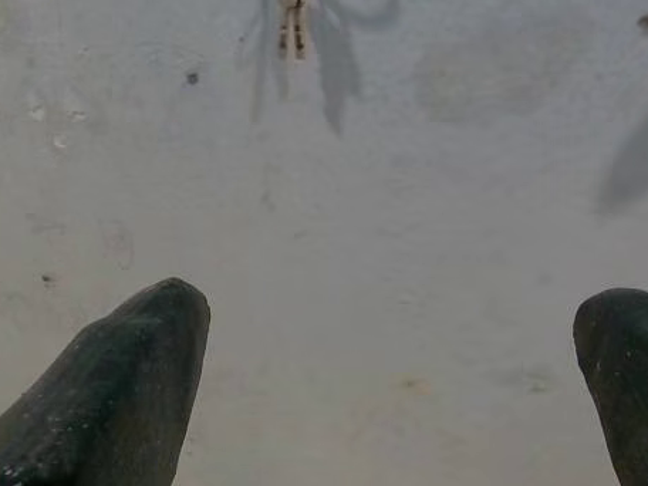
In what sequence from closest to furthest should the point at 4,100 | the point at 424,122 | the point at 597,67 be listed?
the point at 597,67
the point at 424,122
the point at 4,100

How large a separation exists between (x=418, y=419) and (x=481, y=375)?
61 millimetres

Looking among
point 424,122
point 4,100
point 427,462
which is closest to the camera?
point 424,122

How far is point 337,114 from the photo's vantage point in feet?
1.084

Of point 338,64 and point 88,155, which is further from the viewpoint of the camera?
point 88,155

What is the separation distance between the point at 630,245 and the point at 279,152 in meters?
0.203

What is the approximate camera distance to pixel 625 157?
0.266 metres

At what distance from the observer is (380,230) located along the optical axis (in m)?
0.344

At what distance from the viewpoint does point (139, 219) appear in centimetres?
44.0

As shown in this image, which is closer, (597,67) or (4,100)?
(597,67)

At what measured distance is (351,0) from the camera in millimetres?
303

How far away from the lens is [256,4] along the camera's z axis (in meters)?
0.330

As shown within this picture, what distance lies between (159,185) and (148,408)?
36.2cm

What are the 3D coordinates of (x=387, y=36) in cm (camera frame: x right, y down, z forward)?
(3.3, -10.6, 30.1)

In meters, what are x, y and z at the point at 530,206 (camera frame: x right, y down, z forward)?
(0.107, -0.019, 0.295)

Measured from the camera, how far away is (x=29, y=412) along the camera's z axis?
0.206ft

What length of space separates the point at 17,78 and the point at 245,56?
0.214m

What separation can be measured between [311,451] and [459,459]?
0.392ft

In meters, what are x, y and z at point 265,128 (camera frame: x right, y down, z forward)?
(-0.036, -0.070, 0.358)

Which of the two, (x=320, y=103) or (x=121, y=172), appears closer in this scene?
(x=320, y=103)

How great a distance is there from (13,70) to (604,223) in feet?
1.401

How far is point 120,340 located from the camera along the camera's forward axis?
7.5 cm

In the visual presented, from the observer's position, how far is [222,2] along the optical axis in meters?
0.341
